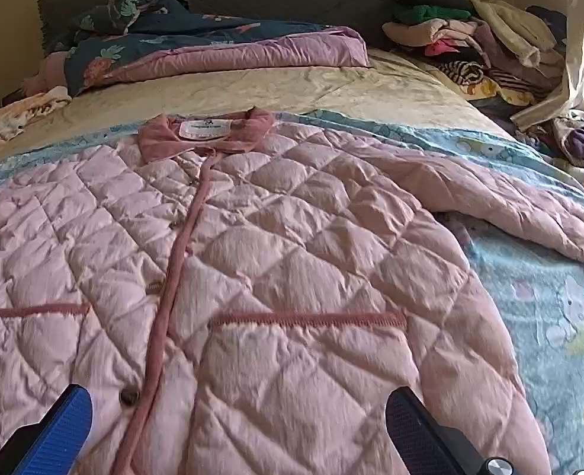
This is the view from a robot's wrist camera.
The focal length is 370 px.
Has the spot at (128, 152) got more than 410 mm of space between it and the camera? Format: JSON
Answer:
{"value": true}
am i right that the spot at (28, 252) is further from camera than the spot at (263, 21)
Format: JSON
Answer:
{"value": false}
The spot at (22, 381) is how far from the camera (millimeters)? Format: JSON
Answer:
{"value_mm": 190}
Depth-wise, which is further back, the spot at (198, 106) or the spot at (69, 61)? Format: JSON
Answer:
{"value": "spot at (69, 61)"}
Judging from the image, how far is the spot at (28, 252) from the spot at (165, 342) (millimeters)? Format: JSON
Answer:
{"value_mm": 217}
Depth reading at the spot at (165, 342) (millimeters)? Format: JSON
Answer:
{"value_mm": 230}
